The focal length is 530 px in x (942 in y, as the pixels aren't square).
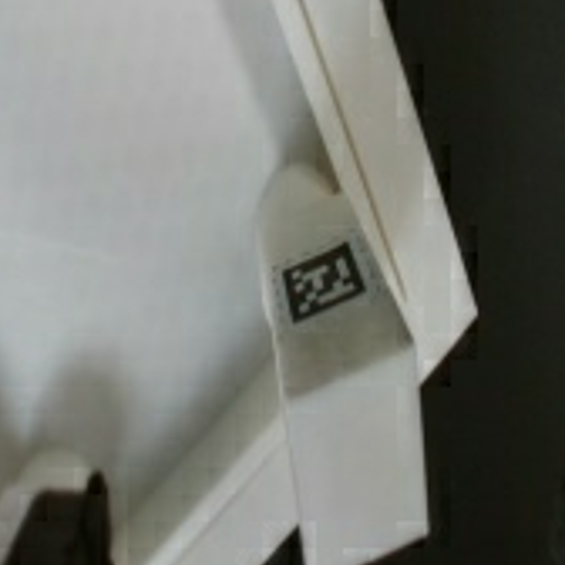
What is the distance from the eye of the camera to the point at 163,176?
194 mm

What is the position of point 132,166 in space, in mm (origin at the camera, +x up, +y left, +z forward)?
(23, 54, 191)

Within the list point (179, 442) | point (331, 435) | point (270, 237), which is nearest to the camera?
point (331, 435)

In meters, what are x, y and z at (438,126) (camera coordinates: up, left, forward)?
(0.035, -0.062, 0.207)

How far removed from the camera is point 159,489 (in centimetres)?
22.0

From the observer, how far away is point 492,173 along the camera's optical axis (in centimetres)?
21.4

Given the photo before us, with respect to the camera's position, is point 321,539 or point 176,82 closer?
point 321,539

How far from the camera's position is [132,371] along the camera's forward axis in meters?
0.209

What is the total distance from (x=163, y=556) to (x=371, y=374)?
11.1 cm

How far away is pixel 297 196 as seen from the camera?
0.596 ft

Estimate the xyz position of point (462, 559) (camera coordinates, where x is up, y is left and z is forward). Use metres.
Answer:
(-0.075, -0.087, 0.258)

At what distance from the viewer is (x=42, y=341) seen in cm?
20.1

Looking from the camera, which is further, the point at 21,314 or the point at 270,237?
the point at 21,314

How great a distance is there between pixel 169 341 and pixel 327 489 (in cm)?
10.1

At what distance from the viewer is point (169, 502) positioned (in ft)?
0.689

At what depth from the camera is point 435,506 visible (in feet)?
0.814

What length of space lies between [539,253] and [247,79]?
13.2 cm

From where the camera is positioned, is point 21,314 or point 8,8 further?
point 21,314

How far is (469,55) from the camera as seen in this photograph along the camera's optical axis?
0.662 ft

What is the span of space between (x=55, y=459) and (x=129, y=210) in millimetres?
64

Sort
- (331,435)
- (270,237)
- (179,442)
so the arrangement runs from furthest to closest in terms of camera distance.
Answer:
(179,442) > (270,237) > (331,435)

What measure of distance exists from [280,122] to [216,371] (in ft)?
0.203

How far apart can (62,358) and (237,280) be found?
0.068 m
